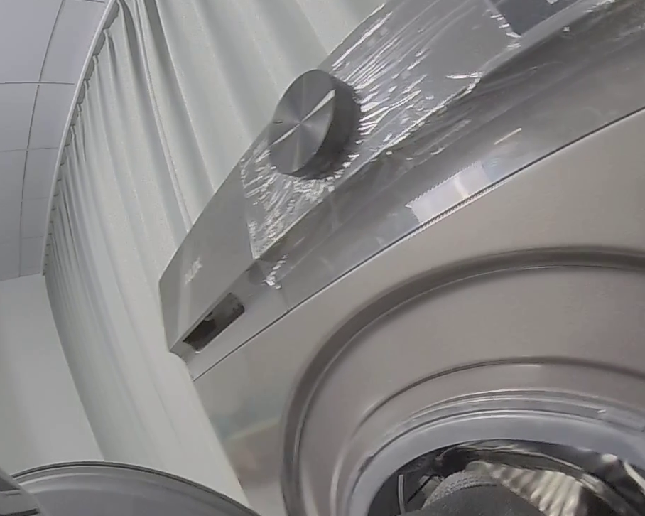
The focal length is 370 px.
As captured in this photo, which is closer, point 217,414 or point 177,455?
point 217,414

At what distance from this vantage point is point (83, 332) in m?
2.920

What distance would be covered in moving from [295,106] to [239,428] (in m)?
0.278

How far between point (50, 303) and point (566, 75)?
15.853ft

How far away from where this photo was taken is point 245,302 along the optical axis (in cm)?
28.4

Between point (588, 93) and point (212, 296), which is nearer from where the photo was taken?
point (588, 93)

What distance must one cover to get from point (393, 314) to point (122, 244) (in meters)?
2.020

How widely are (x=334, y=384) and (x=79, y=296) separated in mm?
3297

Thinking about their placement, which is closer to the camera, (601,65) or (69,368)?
(601,65)

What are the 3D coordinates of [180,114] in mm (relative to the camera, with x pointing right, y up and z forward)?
(-519, 545, 1360)

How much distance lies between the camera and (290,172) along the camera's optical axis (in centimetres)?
20.8

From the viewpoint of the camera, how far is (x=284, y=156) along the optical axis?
215 mm

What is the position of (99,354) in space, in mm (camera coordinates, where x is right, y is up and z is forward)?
(-1744, -637, 2595)

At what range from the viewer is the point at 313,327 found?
0.772ft

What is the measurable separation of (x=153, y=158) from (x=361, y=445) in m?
1.599

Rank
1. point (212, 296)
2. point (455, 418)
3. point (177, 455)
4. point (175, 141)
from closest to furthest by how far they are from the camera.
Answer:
point (455, 418)
point (212, 296)
point (175, 141)
point (177, 455)

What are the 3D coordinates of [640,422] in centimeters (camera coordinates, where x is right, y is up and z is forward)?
(13.6, -6.2, 11.1)

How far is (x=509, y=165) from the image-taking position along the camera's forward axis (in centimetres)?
14.4

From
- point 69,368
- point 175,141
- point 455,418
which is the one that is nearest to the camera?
point 455,418

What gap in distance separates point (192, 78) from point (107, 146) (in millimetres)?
1022

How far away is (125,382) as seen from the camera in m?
2.189

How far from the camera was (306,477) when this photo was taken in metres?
0.279

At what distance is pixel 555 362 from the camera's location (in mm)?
143
